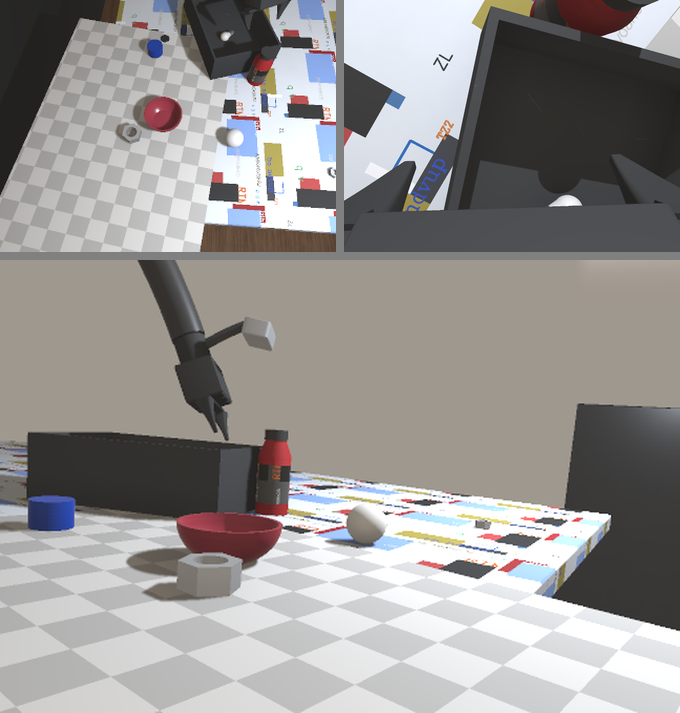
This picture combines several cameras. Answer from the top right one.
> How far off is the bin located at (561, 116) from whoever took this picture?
9.0 inches.
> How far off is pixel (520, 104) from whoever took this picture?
8.8 inches.
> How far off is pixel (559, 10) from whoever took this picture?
6.2 inches.
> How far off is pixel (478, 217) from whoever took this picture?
3.1 inches.
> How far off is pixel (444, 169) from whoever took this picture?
8.9 inches.
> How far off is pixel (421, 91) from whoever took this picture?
8.5 inches.
